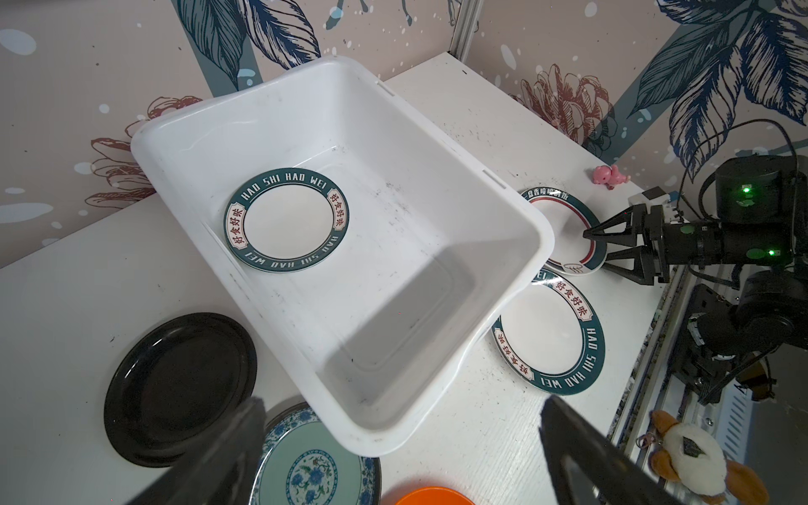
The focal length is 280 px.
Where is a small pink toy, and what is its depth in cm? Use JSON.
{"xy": [607, 176], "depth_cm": 60.1}
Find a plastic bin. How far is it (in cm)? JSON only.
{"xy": [371, 323], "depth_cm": 40.2}
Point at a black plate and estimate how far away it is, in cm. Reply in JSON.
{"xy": [183, 377], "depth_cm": 33.4}
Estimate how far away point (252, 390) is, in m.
0.33
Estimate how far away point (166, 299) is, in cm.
37.9
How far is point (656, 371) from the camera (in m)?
0.44
